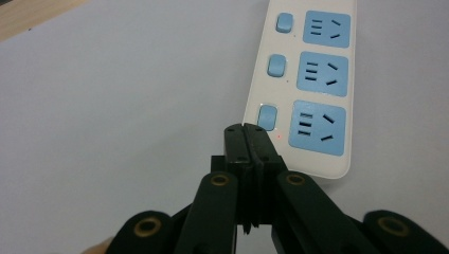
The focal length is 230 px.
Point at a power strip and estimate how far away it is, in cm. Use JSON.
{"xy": [301, 92], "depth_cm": 16.0}
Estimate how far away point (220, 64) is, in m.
0.211
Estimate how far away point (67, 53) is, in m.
0.230
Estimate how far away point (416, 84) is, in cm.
19.0
